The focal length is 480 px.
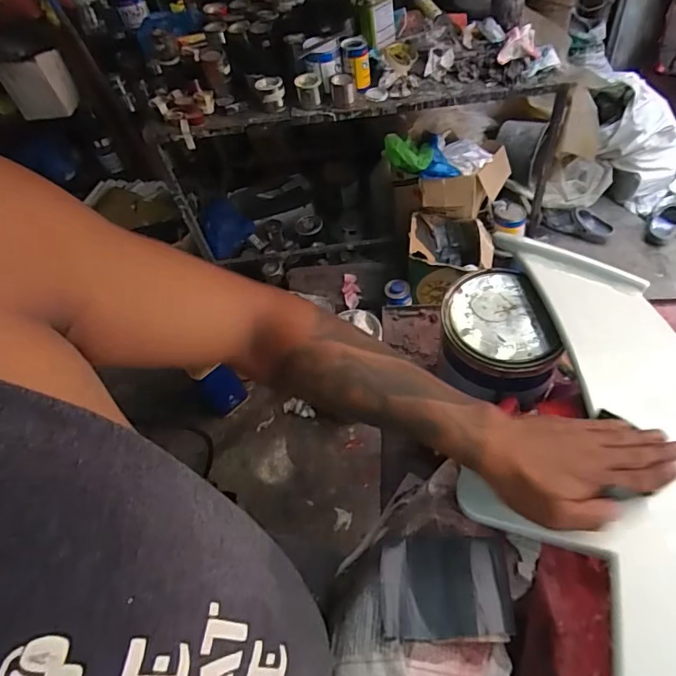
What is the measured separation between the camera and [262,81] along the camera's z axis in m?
1.240

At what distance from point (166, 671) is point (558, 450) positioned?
318mm

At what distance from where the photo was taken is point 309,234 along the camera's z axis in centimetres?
187.1

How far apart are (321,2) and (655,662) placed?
155.8cm

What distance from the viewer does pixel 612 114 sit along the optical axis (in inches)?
63.15

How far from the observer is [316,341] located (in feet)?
1.269

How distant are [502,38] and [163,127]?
1009 mm

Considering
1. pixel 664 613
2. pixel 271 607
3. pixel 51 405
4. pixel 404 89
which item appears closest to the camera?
pixel 51 405

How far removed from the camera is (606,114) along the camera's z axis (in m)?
1.619

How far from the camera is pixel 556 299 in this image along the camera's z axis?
1.927 ft

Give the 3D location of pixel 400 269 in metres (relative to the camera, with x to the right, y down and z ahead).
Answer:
(0.233, -0.261, 1.699)

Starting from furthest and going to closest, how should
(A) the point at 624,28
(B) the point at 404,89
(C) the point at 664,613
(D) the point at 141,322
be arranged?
(A) the point at 624,28 > (B) the point at 404,89 > (C) the point at 664,613 > (D) the point at 141,322

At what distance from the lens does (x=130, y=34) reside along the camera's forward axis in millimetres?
1696

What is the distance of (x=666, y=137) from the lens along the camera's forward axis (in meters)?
1.638

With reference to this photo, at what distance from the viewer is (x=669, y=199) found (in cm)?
176.1

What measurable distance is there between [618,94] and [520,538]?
174.1cm

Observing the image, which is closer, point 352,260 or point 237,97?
point 237,97

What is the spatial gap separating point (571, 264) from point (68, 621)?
0.595 m

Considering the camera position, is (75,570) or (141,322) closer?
(75,570)

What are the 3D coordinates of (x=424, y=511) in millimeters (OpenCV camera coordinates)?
(85, 155, 477)

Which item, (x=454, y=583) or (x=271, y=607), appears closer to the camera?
(x=271, y=607)

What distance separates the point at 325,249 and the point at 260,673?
1.565 metres

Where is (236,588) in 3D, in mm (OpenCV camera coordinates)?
(-50, 125, 284)
